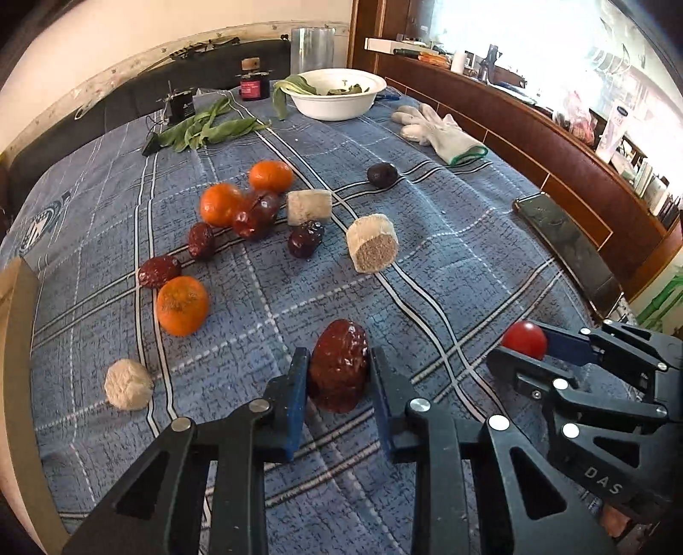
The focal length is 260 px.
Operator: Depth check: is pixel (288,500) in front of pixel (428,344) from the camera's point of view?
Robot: Yep
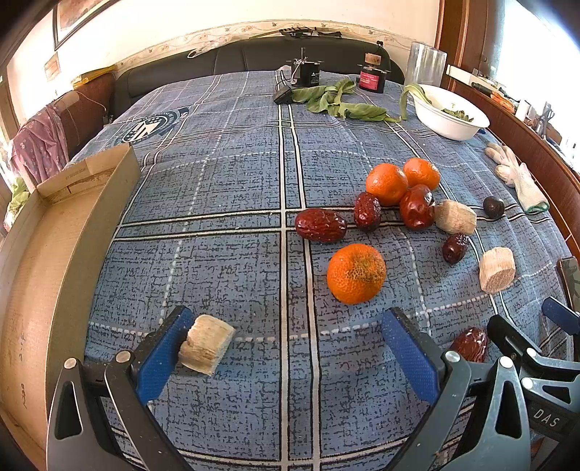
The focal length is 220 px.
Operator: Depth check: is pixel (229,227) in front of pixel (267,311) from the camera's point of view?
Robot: Nope
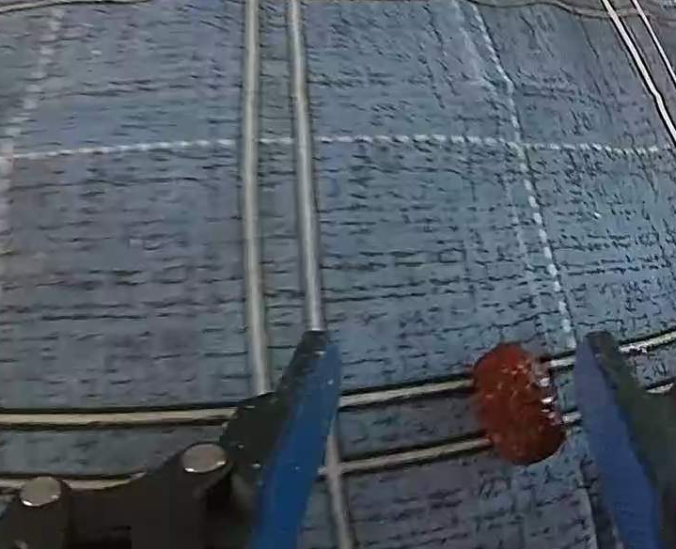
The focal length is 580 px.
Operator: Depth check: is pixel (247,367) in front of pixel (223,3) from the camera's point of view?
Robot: Yep
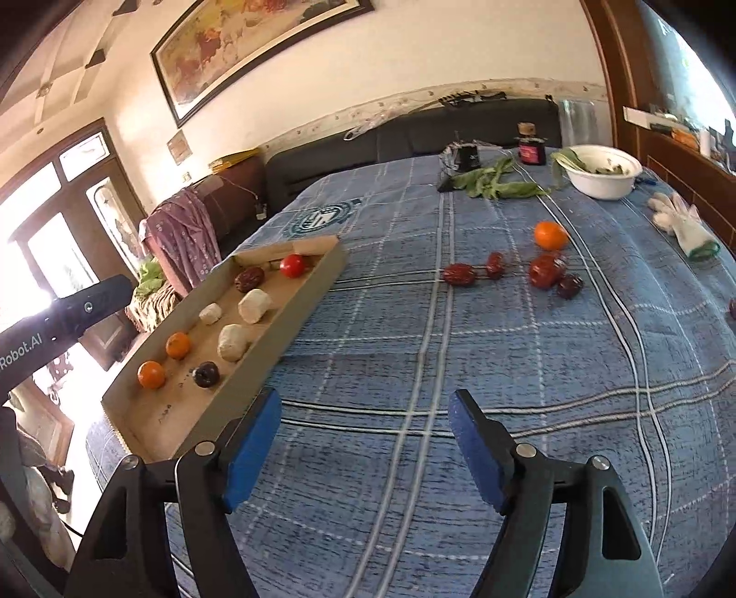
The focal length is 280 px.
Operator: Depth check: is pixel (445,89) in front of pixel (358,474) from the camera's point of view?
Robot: Nope
